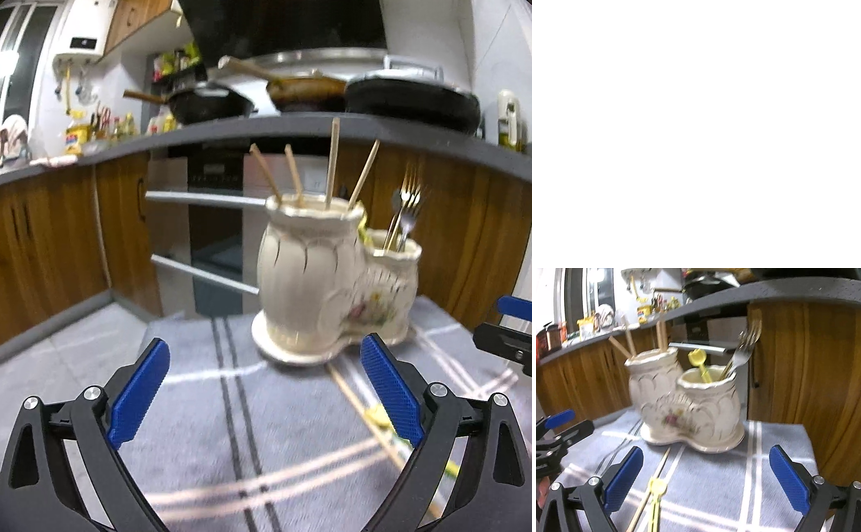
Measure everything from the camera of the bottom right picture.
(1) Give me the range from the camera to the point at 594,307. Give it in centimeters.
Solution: Somewhere near 134.1 centimeters.
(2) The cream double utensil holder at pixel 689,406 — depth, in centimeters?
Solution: Around 19.9 centimeters.
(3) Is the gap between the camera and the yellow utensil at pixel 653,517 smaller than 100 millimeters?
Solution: No
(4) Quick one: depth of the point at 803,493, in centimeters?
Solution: I'd estimate 5.5 centimeters.
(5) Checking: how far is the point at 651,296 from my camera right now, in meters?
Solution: It's 1.445 meters away.
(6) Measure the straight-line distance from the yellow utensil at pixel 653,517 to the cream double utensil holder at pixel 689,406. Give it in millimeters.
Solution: Close to 149 millimeters.
